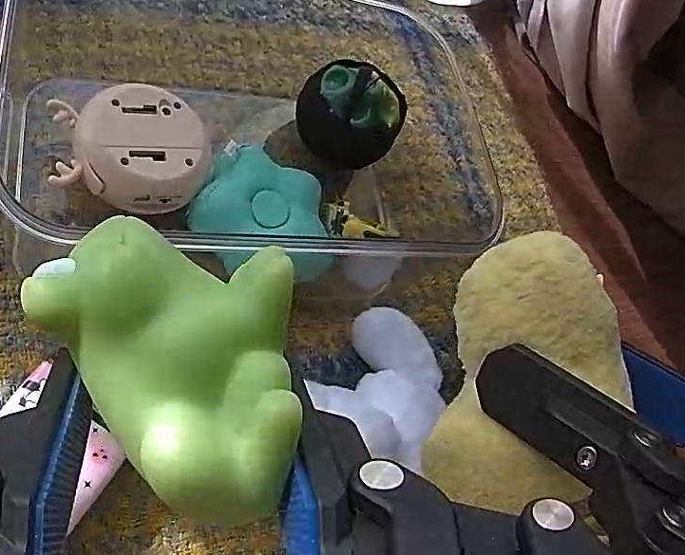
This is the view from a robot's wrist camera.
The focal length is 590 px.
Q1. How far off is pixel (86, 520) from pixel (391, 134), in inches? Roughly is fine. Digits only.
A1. 10

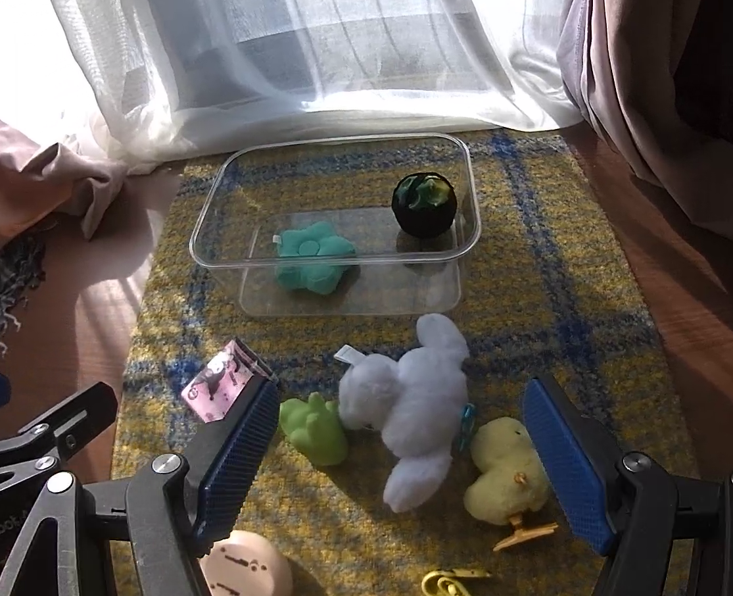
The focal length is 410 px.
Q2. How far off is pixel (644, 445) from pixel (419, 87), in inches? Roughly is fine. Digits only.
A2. 19

